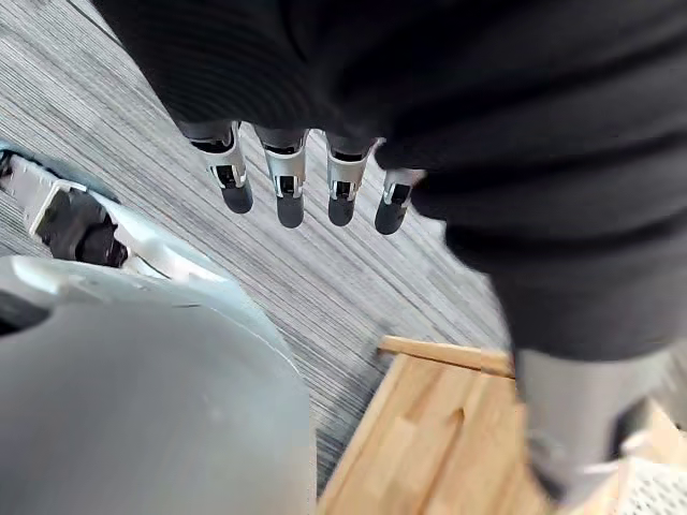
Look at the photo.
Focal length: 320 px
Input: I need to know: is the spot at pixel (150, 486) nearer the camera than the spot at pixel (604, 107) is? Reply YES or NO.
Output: NO
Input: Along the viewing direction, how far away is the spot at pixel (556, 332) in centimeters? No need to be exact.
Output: 7
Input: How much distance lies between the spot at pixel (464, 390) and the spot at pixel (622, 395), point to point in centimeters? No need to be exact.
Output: 41
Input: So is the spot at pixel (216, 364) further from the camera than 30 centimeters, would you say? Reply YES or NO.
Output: NO
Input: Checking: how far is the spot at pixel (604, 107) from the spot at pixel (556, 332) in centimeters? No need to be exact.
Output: 4
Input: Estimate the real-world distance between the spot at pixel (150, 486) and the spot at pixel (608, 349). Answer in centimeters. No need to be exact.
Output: 10
